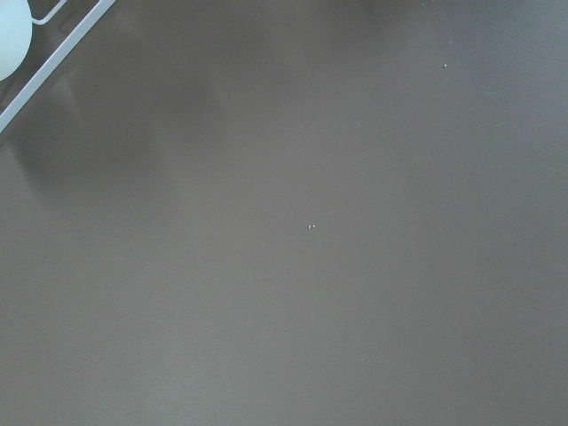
How much distance separates the camera from the spot at (355, 405)? Roughly is fine.
=> around 38 centimeters
Please tell me the depth of the spot at (3, 301) as seen from the camera. Roughly is fine.
=> around 37 centimeters
Depth of the spot at (145, 43) from the viewer? Roughly is fine.
=> around 34 centimeters
Give the depth of the spot at (371, 201) relative to the camera. Roughly is fine.
=> around 35 centimeters
